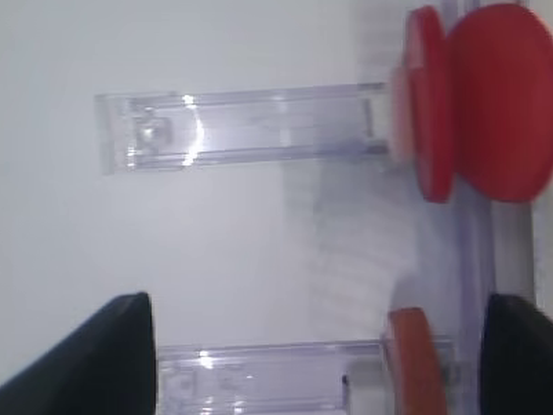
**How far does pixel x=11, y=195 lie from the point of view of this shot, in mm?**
around 342 mm

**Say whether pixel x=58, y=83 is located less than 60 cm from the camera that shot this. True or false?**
true

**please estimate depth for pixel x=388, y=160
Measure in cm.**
around 32.8 cm

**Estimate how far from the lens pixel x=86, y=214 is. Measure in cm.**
around 34.1 cm

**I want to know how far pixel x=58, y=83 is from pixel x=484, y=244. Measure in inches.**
around 8.8 in

